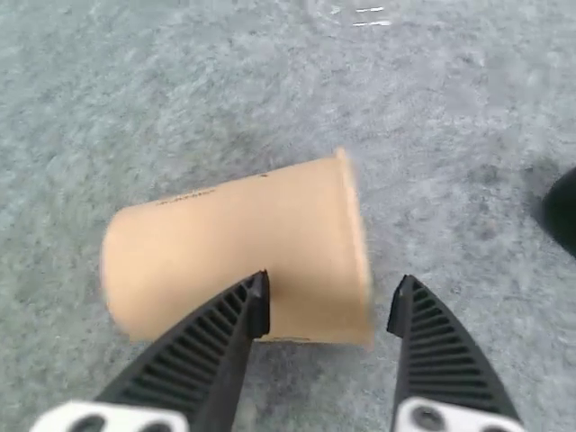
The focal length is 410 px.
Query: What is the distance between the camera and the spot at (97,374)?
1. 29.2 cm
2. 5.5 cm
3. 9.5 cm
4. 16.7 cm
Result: 4
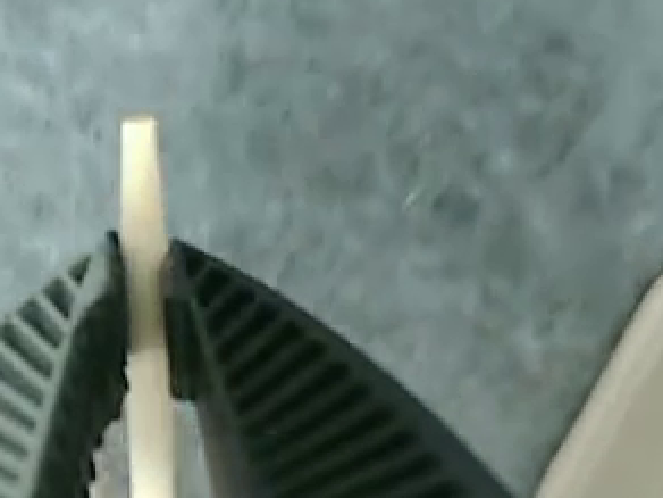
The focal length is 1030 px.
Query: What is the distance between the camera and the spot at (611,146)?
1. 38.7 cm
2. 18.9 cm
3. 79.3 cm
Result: 2
